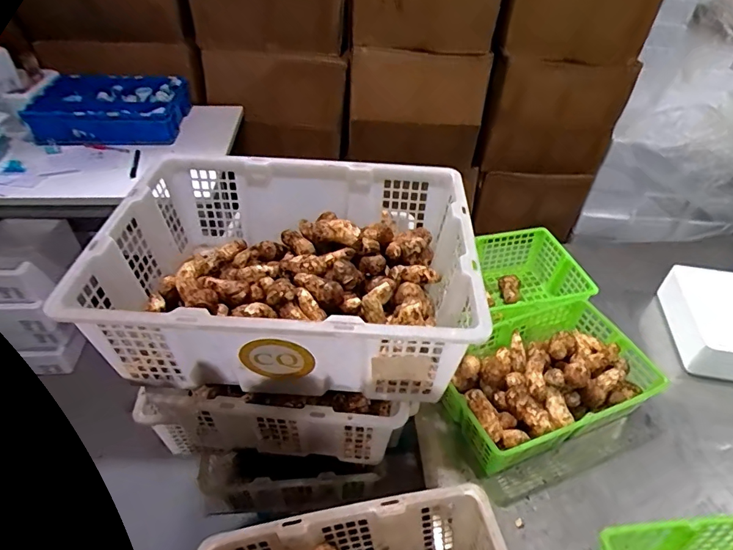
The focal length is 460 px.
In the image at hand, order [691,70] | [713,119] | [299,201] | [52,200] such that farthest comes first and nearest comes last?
[691,70] → [713,119] → [52,200] → [299,201]

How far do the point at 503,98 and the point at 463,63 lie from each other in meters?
0.257

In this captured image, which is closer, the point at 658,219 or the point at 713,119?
the point at 713,119

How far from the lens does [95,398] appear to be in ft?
5.139

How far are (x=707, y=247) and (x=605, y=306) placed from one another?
14.70 inches

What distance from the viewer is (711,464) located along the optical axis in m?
0.767

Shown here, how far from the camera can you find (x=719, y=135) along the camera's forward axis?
1793 millimetres

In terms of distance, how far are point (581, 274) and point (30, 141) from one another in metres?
1.488

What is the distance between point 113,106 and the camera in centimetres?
136.0

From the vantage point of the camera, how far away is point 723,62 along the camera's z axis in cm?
195.2

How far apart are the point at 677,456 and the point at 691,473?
3.0 cm

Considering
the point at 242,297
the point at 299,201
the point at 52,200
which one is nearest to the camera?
the point at 242,297

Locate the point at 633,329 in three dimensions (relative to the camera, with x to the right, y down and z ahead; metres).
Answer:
(0.572, 0.116, 0.997)

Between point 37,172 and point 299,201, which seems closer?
point 299,201

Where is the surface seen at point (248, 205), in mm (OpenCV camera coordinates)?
(-201, -119, 794)

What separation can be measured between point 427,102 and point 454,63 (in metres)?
0.161

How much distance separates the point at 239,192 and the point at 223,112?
1041 millimetres

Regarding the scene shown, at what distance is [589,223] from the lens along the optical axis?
213.6 centimetres

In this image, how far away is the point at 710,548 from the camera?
1.767 ft

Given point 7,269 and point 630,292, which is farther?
point 7,269

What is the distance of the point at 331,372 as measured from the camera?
565mm

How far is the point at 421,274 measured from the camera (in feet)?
2.263

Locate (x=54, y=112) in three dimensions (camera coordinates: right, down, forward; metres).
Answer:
(-0.875, -0.455, 1.300)
